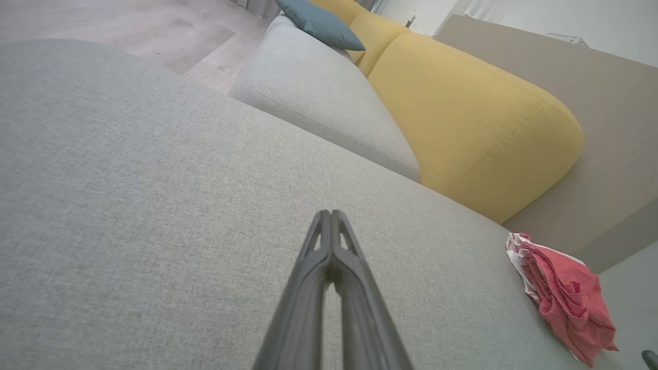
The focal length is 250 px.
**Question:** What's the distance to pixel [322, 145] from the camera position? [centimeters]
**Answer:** roughly 41.9 centimetres

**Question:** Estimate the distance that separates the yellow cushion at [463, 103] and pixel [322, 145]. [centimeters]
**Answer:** roughly 57.8 centimetres

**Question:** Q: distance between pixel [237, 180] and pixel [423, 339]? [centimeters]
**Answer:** roughly 23.0 centimetres

